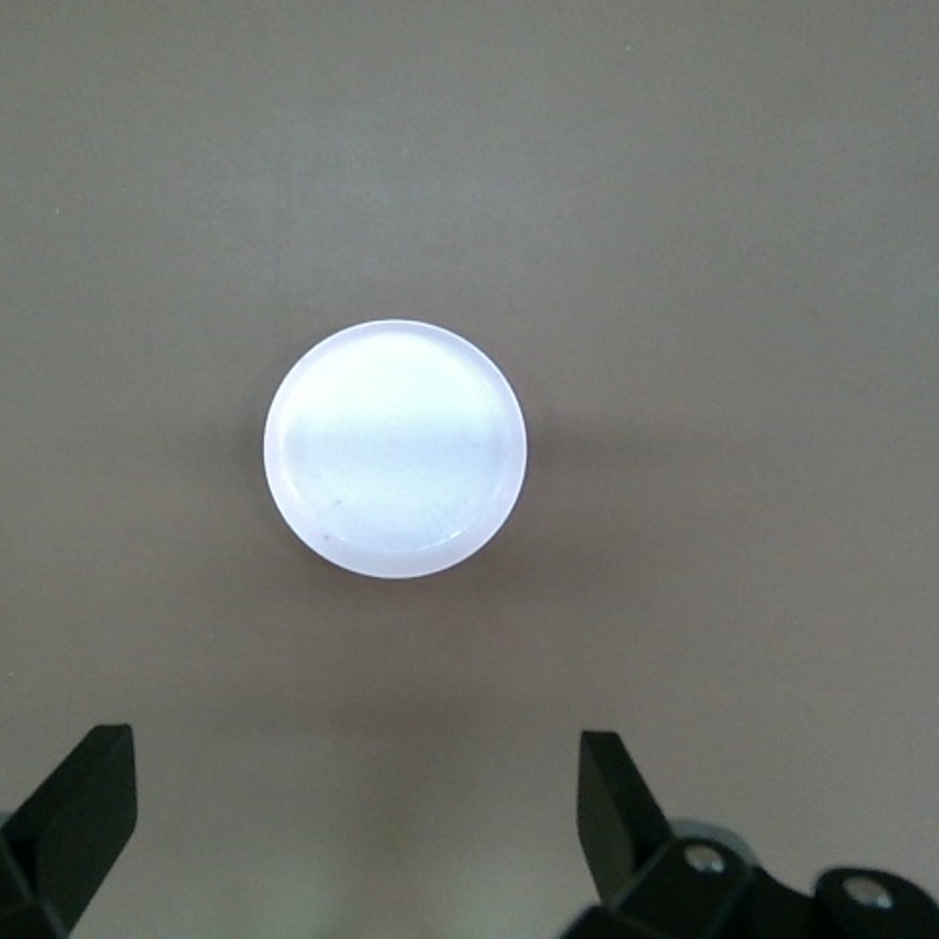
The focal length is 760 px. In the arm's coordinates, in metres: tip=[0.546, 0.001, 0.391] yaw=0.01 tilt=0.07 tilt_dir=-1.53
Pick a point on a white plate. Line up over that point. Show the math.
White plate: at (394, 429)
Going straight down, the gripper lands at: (392, 456)
Error right in the picture ≈ 0.002 m
Error up in the picture ≈ 0.020 m
Picture right, in the arm's axes = (cos(yaw), sin(yaw)) = (cos(0.01), sin(0.01)) = (1.000, 0.010)
Picture up, in the arm's axes = (-sin(yaw), cos(yaw)) = (-0.010, 1.000)
Move = error right × picture right + error up × picture up = 0.002 × (1.000, 0.010) + 0.020 × (-0.010, 1.000) = (0.002, 0.020) m
Target = tip + move = (0.546, 0.001) + (0.002, 0.020) = (0.548, 0.021) m
Distance to move = √(0.002² + 0.020²) = 0.02010 m
Lined up already (within 0.02 m)? 0.02010 ≥ 0.02, so no
